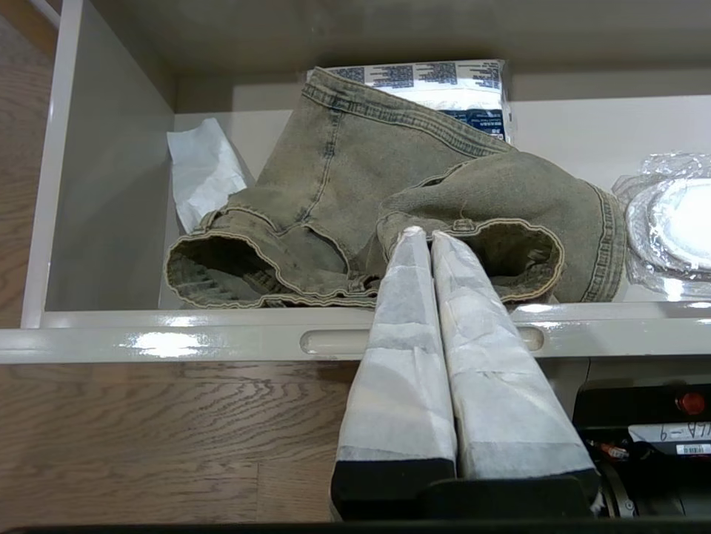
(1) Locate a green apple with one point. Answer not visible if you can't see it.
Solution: not visible
